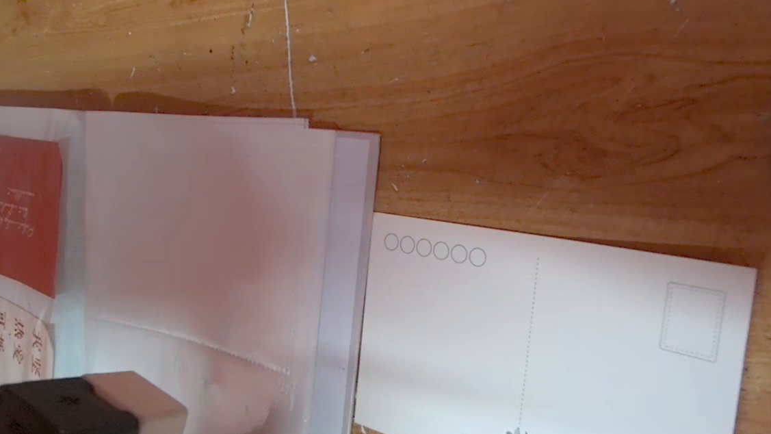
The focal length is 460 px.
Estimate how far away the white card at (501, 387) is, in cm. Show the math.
Actual span: about 14.3 cm
Opposite edges: (360, 367), (734, 421)
Span in pixels = sqrt((734 - 360)^2 + (421 - 367)^2) = 378 px
Distance = focal length * actual span / span in pixels = 460 * 14.3 / 378 = 17.4 cm
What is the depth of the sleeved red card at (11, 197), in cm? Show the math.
Actual span: about 9.3 cm
Opposite edges: (7, 277), (15, 137)
Span in pixels = sqrt((15 - 7)^2 + (277 - 137)^2) = 140 px
Distance = focal length * actual span / span in pixels = 460 * 9.3 / 140 = 30.6 cm
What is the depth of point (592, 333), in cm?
16.7
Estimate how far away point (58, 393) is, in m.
0.14
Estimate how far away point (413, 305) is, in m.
0.20
